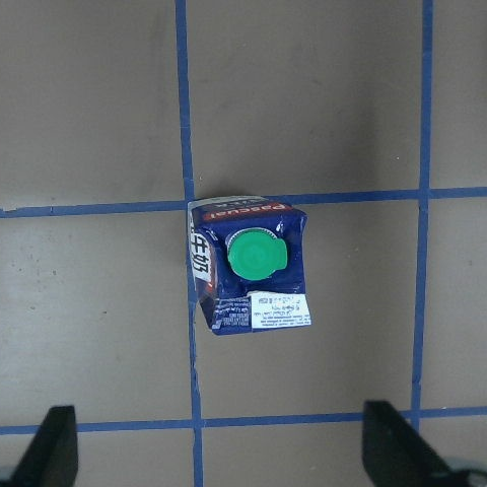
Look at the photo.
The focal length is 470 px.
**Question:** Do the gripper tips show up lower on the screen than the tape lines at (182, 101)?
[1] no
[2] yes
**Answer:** 2

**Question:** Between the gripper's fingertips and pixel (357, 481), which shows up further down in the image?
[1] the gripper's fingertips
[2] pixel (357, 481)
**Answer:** 2

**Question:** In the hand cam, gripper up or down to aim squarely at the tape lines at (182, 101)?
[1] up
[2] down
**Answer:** 1

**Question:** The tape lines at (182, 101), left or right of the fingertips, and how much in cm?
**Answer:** Left: 1.3 centimeters.

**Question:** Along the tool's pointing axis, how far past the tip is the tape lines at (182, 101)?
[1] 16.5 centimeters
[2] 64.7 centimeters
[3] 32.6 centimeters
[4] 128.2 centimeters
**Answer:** 3

